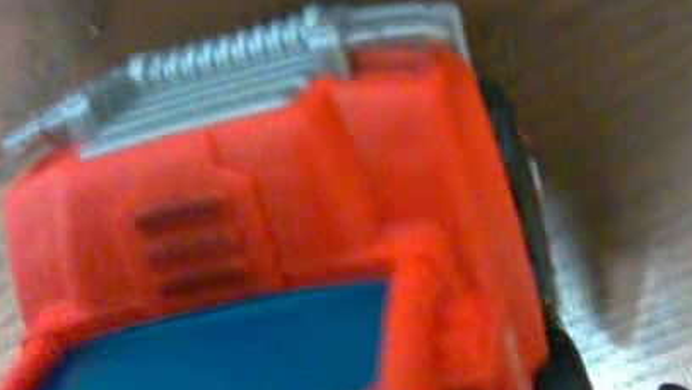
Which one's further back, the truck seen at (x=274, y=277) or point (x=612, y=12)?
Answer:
Point (x=612, y=12)
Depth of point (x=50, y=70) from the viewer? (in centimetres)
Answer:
~9.4 cm
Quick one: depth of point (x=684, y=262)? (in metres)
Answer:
~0.093 m
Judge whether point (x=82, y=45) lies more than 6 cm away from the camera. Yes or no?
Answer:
Yes
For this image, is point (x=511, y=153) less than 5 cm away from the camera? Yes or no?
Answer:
No
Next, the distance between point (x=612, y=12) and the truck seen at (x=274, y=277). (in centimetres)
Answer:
~6.3 cm
